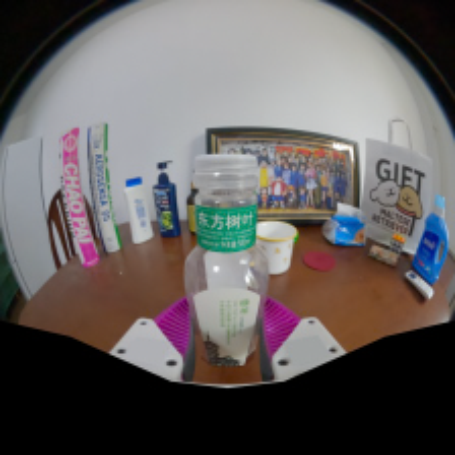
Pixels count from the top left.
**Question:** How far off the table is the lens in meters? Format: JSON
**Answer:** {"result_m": 0.235}

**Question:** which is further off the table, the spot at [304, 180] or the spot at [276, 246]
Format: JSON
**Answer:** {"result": "spot at [304, 180]"}

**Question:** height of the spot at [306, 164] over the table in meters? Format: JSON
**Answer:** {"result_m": 0.219}

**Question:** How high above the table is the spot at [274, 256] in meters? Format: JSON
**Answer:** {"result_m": 0.049}

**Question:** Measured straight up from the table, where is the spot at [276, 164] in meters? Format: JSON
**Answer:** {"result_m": 0.212}

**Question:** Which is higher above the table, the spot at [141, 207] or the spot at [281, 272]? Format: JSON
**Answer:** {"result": "spot at [141, 207]"}

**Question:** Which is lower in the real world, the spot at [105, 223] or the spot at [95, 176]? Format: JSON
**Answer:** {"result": "spot at [105, 223]"}

